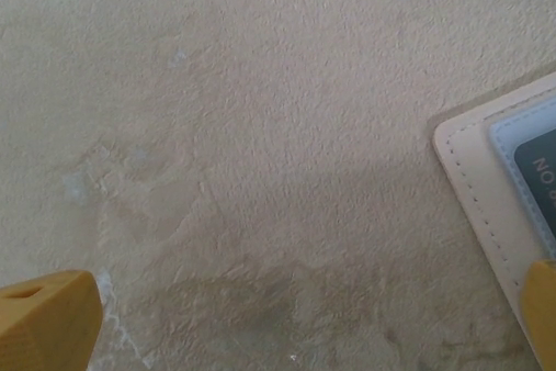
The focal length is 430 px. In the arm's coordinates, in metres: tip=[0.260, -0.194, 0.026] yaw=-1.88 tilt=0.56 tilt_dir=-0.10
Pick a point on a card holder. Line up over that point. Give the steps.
Card holder: pixel (472, 176)
Where the gripper would land: (312, 271)
Offset right in the picture ≈ 0.039 m
Offset up in the picture ≈ 0.024 m
Picture right, in the arm's axes = (cos(yaw), sin(yaw)) = (cos(-1.88), sin(-1.88)) = (-0.304, -0.953)
Picture up, in the arm's axes = (-sin(yaw), cos(yaw)) = (0.953, -0.304)
Move = offset right × picture right + offset up × picture up = 0.039 × (-0.304, -0.953) + 0.024 × (0.953, -0.304) = (0.011, -0.044) m
New position = tip + move = (0.260, -0.194) + (0.011, -0.044) = (0.271, -0.238) m
Distance to move = √(0.011² + (-0.044)²) = 0.045 m
Lined up before moving (within 0.02 m)? 0.045 ≥ 0.02, so no
